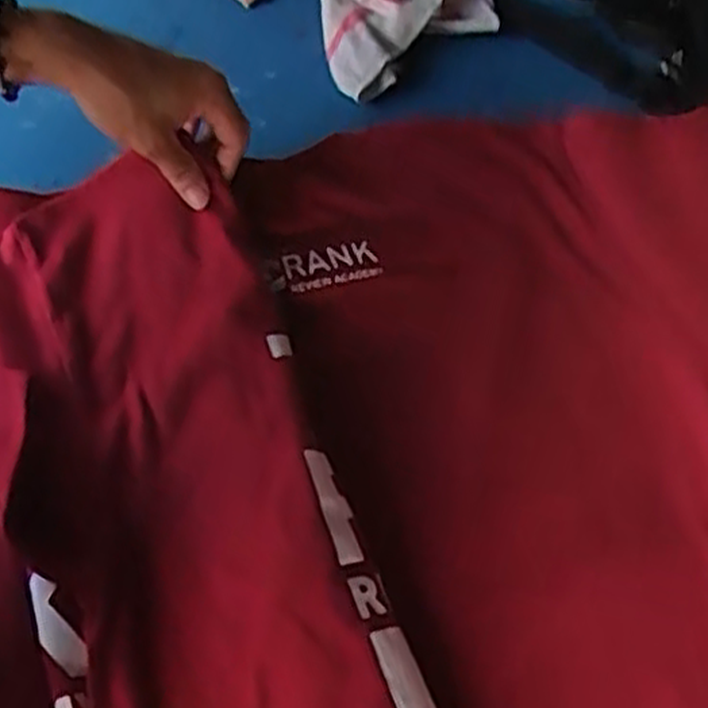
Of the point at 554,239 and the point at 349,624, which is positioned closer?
the point at 349,624

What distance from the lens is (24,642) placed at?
438mm

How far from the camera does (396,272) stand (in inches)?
22.45

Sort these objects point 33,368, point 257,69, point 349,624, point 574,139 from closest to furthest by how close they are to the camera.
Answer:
point 349,624
point 33,368
point 574,139
point 257,69

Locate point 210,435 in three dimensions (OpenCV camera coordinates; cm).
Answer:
(-7.9, 4.5, 48.8)

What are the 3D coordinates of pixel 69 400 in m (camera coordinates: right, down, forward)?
(-0.161, 0.026, 0.503)

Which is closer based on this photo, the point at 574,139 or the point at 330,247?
the point at 330,247

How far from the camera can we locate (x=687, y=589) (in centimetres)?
47.3

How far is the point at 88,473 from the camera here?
0.485 m

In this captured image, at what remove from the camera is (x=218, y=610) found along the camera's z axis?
45.5 cm

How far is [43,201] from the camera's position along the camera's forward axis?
1.850ft

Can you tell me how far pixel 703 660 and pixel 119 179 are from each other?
43.9 cm

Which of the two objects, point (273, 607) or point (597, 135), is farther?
point (597, 135)

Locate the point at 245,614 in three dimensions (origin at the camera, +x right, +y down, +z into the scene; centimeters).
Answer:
(-5.5, 13.2, 45.1)

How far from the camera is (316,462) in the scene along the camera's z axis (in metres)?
0.485

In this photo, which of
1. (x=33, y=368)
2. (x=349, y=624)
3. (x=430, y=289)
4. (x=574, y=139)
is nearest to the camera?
(x=349, y=624)

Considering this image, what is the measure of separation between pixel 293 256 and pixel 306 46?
0.242m

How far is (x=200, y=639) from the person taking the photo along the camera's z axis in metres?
0.449

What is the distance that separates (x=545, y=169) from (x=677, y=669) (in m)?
0.343

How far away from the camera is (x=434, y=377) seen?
56.1 centimetres

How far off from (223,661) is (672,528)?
252 millimetres

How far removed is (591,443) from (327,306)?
185 millimetres

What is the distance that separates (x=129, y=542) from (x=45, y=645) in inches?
2.48
